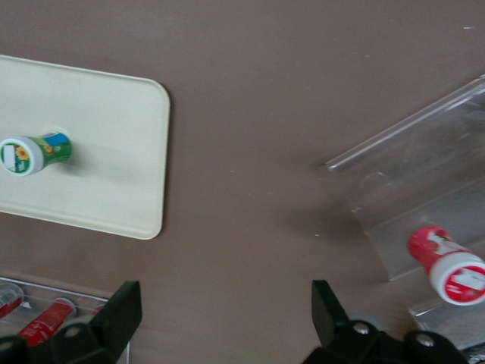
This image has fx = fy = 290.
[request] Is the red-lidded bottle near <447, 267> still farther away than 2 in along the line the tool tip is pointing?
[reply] Yes.
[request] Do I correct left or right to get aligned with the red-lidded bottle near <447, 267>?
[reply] Confirmed: right.
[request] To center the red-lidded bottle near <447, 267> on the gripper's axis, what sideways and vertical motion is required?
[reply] You'd move 8.5 in right and 2.0 in down.
